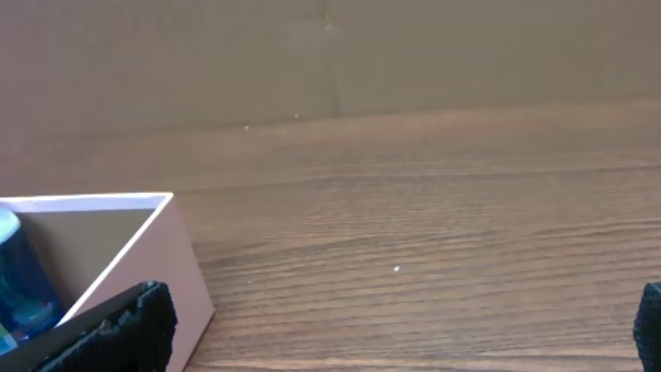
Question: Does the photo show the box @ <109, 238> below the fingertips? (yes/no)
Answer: No.

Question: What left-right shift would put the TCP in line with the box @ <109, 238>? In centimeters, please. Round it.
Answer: 19 centimeters to the left, more or less.

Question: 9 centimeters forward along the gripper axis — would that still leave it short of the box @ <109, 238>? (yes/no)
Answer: yes

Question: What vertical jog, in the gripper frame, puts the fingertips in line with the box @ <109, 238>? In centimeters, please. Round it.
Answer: The gripper should go 13 centimeters down.

